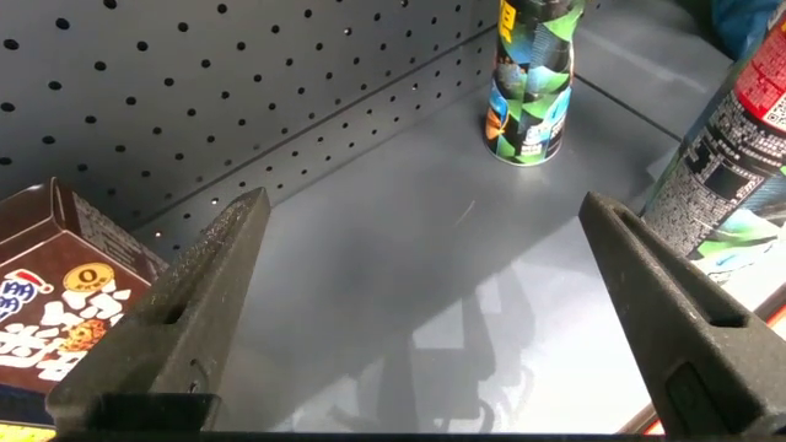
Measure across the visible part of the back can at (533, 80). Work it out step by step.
Physical span: about 5.5 cm
Opposite edges: (492, 76), (572, 85)
Span in pixels = sqrt((572 - 492)^2 + (85 - 76)^2) = 81 px
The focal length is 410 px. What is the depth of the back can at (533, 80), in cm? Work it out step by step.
Depth = focal length * physical span / span in pixels = 410 * 5.5 / 81 = 27.8 cm
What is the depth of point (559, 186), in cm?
33.6
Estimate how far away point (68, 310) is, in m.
0.202
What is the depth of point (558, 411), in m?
0.247
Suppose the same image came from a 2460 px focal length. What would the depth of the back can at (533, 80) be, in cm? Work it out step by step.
Depth = focal length * physical span / span in pixels = 2460 * 5.5 / 81 = 167.0 cm
